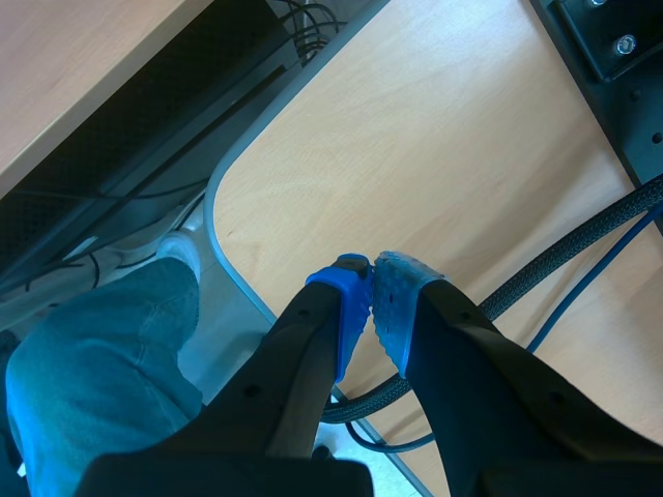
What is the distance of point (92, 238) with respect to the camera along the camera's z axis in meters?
0.572

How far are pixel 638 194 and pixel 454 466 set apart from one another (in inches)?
8.13

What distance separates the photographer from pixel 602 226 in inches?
8.96

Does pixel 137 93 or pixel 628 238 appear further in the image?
pixel 137 93

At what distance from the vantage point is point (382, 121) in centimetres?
24.1

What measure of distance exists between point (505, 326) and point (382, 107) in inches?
6.58

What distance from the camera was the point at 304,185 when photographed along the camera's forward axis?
0.821 feet

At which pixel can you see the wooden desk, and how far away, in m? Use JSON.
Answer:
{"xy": [414, 155], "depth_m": 0.247}

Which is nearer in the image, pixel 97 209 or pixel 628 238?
pixel 628 238

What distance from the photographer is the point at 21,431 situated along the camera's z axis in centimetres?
50.8

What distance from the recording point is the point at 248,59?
1.280 ft

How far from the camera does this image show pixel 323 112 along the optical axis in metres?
0.239

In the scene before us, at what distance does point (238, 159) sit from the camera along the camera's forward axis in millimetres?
245

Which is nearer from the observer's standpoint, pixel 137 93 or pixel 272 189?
pixel 272 189

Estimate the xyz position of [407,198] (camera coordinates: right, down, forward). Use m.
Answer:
(0.045, -0.036, 0.253)

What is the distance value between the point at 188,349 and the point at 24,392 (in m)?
0.545

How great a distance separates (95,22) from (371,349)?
0.263 metres

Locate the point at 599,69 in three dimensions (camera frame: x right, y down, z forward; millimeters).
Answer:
(147, -104, 224)
